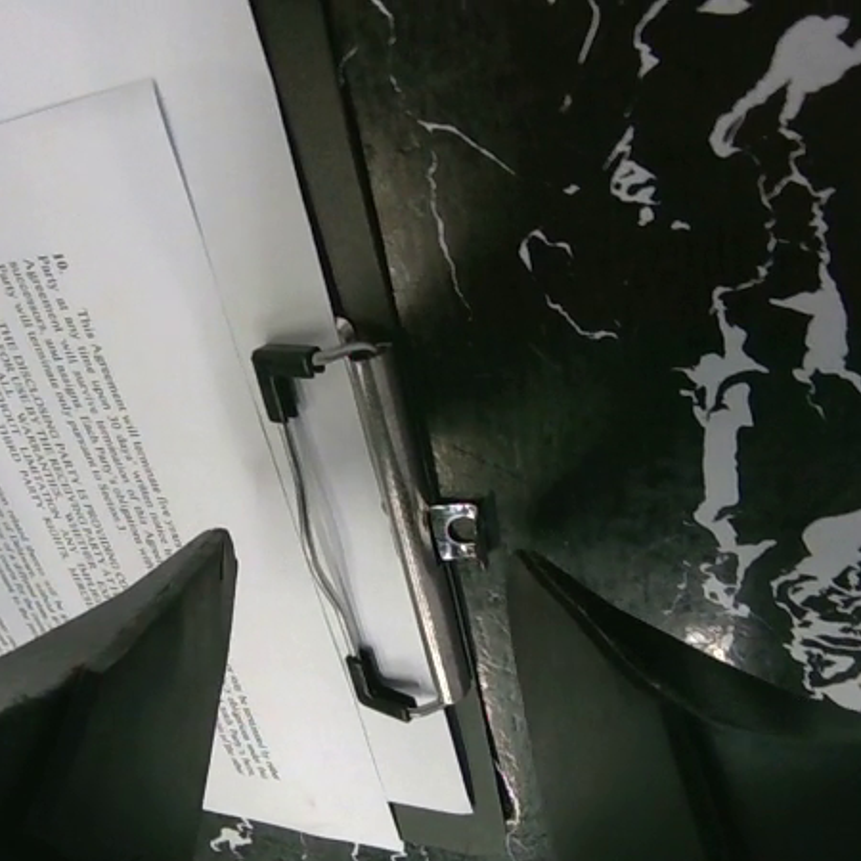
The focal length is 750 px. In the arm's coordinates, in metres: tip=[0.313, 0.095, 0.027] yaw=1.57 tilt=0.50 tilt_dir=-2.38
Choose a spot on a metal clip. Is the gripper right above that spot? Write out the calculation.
Metal clip: pixel (393, 477)
Going straight down, the gripper lands at: (389, 521)
Error right in the image ≈ 0.001 m
Error up in the image ≈ 0.011 m
Image right, in the arm's axes = (cos(yaw), sin(yaw)) = (cos(1.57), sin(1.57)) = (0.001, 1.000)
Image up, in the arm's axes = (-sin(yaw), cos(yaw)) = (-1.000, 0.001)
Move = error right · image right + error up · image up = 0.001 · (0.001, 1.000) + 0.011 · (-1.000, 0.001) = (-0.011, 0.001) m
Goal = tip + move = (0.313, 0.095) + (-0.011, 0.001) = (0.302, 0.096) m
Distance to move = √((-0.011)² + 0.001²) = 0.011 m
Lined up (within 0.02 m)? 0.011 < 0.02, so yes
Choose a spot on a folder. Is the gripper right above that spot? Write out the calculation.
Folder: pixel (349, 286)
Going straight down, the gripper lands at: (389, 521)
Error right in the image ≈ -0.008 m
Error up in the image ≈ 0.051 m
Image right, in the arm's axes = (cos(yaw), sin(yaw)) = (cos(1.57), sin(1.57)) = (0.001, 1.000)
Image up, in the arm's axes = (-sin(yaw), cos(yaw)) = (-1.000, 0.001)
Move = error right · image right + error up · image up = -0.008 · (0.001, 1.000) + 0.051 · (-1.000, 0.001) = (-0.051, -0.008) m
Goal = tip + move = (0.313, 0.095) + (-0.051, -0.008) = (0.262, 0.087) m
Distance to move = √((-0.051)² + (-0.008)²) = 0.052 m
Lined up (within 0.02 m)? 0.052 ≥ 0.02, so no
